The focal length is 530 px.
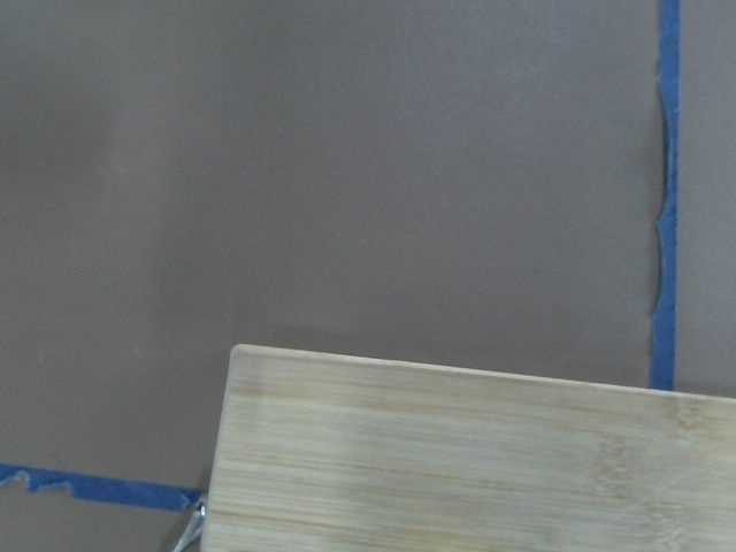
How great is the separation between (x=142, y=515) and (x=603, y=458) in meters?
0.195

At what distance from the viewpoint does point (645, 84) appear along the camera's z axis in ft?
0.831

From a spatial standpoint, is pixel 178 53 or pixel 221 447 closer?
pixel 221 447

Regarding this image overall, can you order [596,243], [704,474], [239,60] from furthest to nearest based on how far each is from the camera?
[239,60], [596,243], [704,474]

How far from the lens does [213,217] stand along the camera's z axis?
0.823 feet

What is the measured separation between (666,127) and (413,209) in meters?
0.125

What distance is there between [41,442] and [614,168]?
0.289 meters

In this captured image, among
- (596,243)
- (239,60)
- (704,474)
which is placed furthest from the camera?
(239,60)

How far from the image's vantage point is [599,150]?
24.9 cm

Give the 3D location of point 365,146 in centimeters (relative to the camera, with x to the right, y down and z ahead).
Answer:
(-0.2, -6.1, 25.4)

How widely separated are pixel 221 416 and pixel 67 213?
0.411ft

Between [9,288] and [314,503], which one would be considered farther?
[9,288]

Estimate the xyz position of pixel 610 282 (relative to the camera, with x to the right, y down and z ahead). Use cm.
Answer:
(10.8, 0.4, 23.9)

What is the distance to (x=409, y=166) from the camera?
251 mm

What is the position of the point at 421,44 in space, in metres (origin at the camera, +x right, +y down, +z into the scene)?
(0.026, -0.113, 0.261)

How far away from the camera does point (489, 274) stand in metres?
0.242

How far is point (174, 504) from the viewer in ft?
0.754

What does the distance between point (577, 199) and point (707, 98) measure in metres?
0.081

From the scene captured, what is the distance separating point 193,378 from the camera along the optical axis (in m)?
0.239

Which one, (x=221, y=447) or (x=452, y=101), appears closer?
(x=221, y=447)

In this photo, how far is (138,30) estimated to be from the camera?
0.267 meters

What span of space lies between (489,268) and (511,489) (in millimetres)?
94

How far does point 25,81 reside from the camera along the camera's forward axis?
265mm
